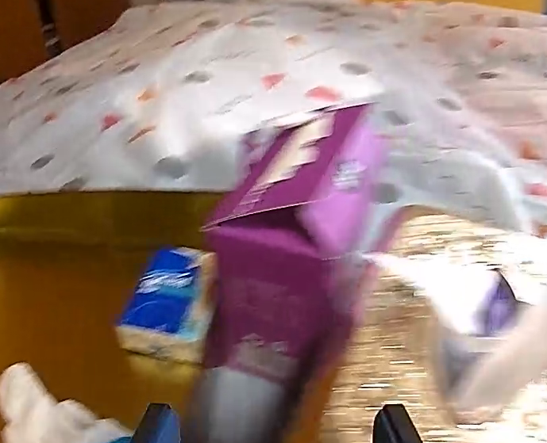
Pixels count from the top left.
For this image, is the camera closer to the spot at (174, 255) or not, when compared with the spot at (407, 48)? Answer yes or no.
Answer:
yes
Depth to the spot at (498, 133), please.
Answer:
roughly 55.4 centimeters
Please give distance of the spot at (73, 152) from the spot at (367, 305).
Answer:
roughly 42.1 centimeters
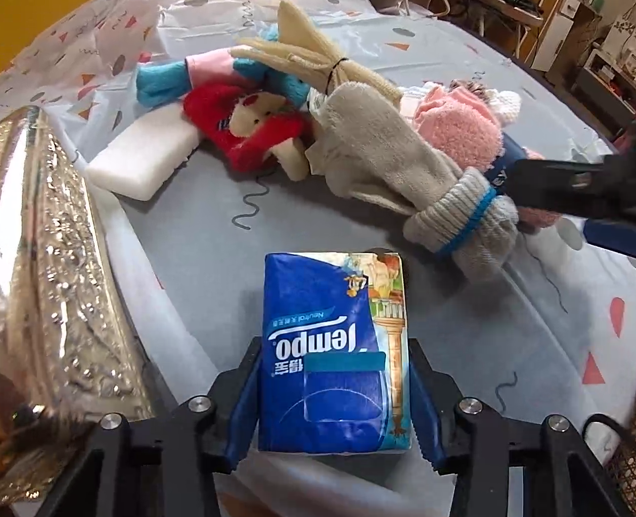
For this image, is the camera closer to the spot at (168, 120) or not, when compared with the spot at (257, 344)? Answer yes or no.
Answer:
no
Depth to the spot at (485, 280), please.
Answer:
roughly 15.1 centimeters
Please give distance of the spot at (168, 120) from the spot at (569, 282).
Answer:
roughly 30.8 centimeters
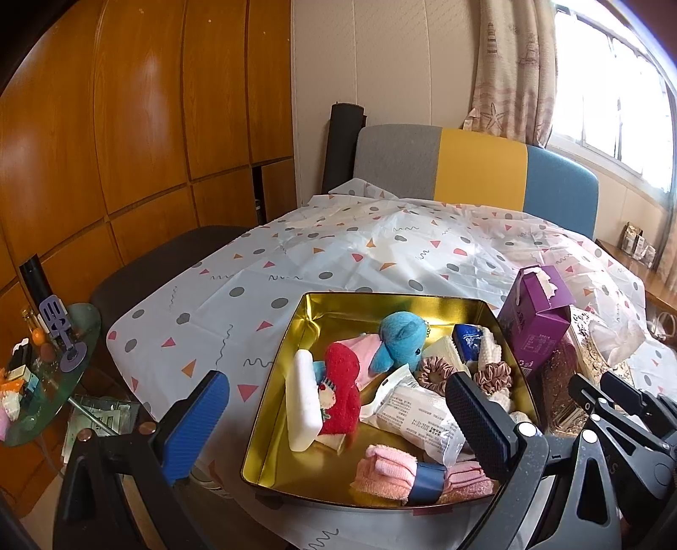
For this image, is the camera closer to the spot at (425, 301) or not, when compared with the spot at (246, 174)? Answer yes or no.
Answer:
yes
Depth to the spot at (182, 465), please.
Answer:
roughly 6.1 centimeters
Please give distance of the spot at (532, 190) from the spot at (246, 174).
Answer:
roughly 129.5 centimeters
